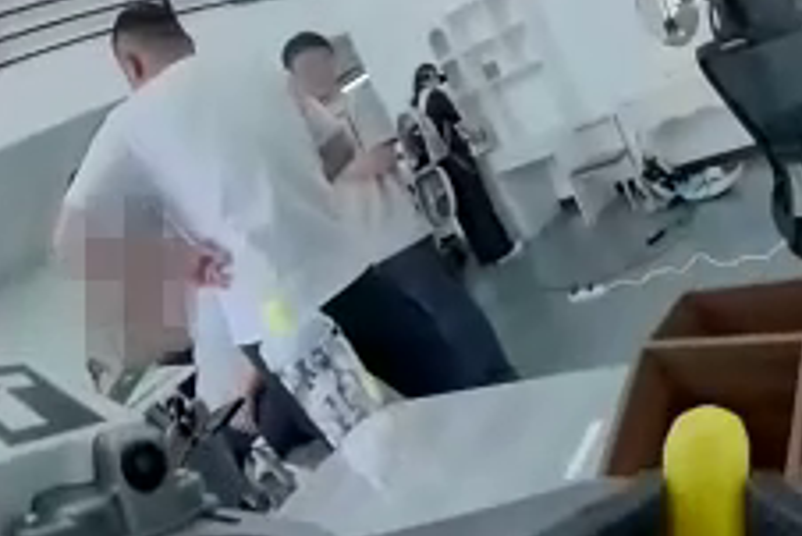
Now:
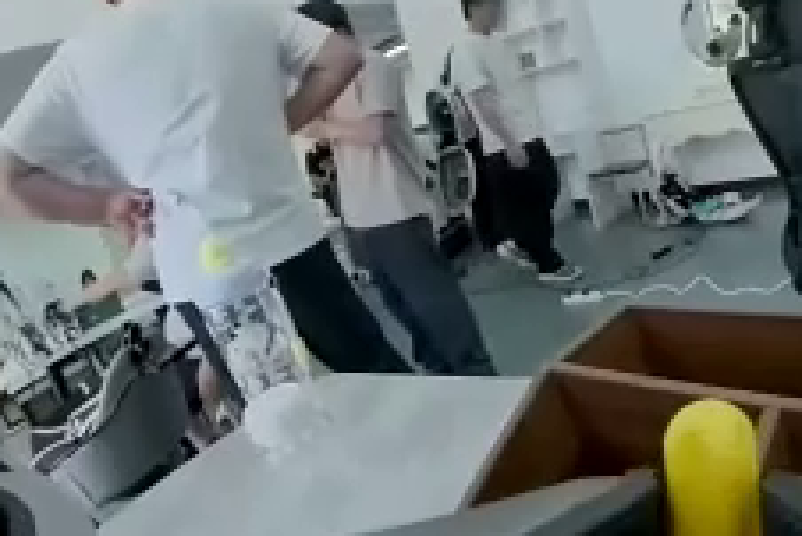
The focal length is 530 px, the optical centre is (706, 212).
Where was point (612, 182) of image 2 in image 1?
[595, 176]
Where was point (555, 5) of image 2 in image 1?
[510, 11]
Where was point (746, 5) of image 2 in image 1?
out of view
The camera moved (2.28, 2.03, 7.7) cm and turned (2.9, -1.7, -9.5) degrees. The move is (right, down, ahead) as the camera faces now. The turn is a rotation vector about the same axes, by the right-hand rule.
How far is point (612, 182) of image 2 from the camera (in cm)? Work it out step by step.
In image 1: (595, 176)
Lens distortion: small
Without the rotation = (595, 176) rotated by (-2.9, 1.7, 9.5) degrees = (617, 187)
Parallax in x = 617 - 612 = 5 px, too small to triangulate
Depth: about 407.2 cm
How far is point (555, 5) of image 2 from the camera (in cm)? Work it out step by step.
In image 1: (510, 11)
Lens distortion: too large to triangulate
Depth: about 387.8 cm
